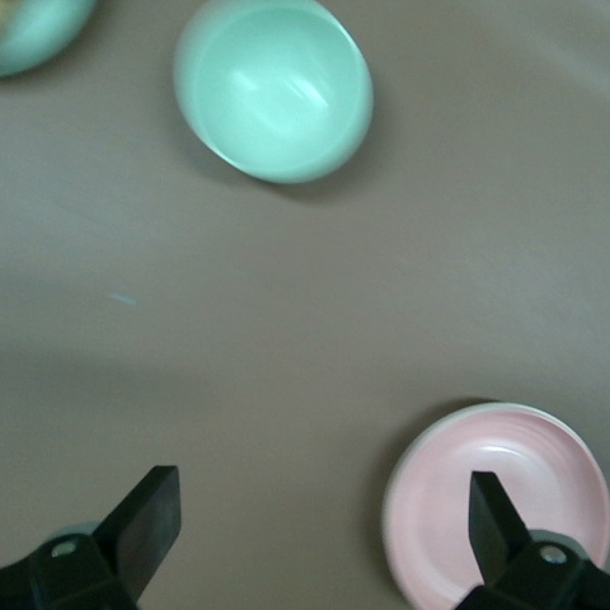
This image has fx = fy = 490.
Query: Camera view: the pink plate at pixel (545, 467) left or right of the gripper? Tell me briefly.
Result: Right for the pink plate at pixel (545, 467).
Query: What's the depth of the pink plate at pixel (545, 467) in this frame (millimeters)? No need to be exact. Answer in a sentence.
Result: I'd estimate 434 mm.
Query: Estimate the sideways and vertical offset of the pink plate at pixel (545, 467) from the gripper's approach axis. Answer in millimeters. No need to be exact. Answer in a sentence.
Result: You'd move 178 mm to the right and 100 mm down.
